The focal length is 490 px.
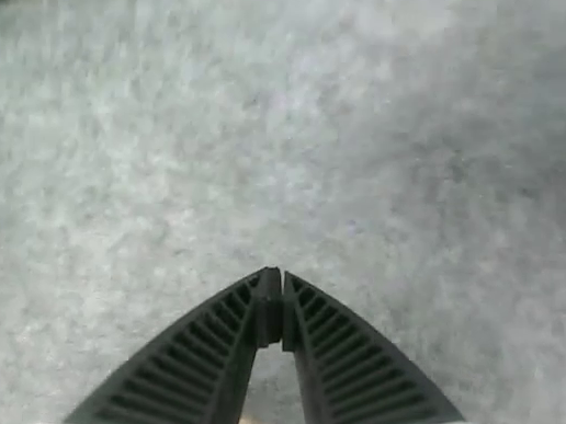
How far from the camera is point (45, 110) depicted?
8.28 inches

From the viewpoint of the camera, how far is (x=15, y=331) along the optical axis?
0.221 meters

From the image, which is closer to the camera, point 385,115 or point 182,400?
point 182,400

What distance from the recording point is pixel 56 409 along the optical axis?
22.5 centimetres

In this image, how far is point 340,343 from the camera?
105 mm

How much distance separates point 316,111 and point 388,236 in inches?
2.45

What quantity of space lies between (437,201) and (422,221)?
1.1cm

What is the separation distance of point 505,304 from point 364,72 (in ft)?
0.382

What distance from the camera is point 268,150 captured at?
8.28 inches

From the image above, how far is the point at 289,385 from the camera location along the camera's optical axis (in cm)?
22.0

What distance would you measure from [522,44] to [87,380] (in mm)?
237

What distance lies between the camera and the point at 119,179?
21.3 centimetres

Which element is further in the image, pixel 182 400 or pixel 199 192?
pixel 199 192

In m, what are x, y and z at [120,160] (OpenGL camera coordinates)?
(-0.068, 0.022, -0.212)

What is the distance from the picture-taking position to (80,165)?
0.212 m

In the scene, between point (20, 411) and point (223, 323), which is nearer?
point (223, 323)

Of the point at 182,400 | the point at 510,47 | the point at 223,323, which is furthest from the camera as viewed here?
the point at 510,47

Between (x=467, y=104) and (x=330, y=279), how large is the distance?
3.77 inches

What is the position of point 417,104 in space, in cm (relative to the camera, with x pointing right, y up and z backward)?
(5.7, 4.6, -20.7)

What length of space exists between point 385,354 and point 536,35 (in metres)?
0.171

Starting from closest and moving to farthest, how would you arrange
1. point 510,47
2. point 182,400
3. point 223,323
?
point 182,400
point 223,323
point 510,47

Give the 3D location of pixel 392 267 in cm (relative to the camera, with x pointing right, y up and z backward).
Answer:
(4.8, -2.4, -21.4)

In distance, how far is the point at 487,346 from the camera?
0.210 m
